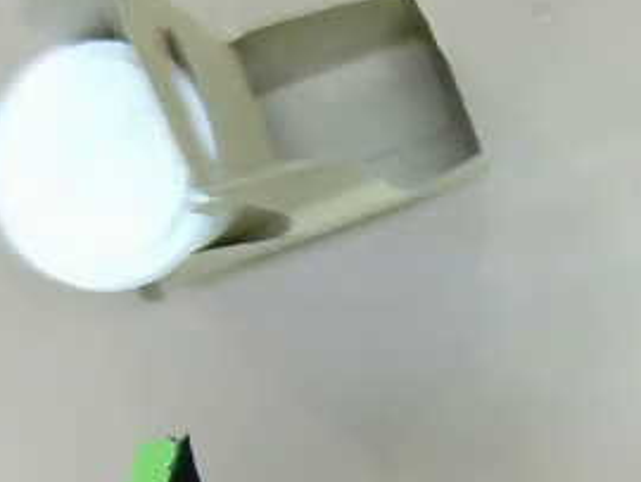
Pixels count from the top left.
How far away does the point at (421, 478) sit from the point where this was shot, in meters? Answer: 0.451 m
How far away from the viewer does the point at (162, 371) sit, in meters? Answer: 0.484 m
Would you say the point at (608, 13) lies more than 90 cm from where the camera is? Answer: no
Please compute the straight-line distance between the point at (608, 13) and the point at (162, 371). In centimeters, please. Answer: 32.2 cm
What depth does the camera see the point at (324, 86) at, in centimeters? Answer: 47.6 cm
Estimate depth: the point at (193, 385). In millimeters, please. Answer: 480 mm
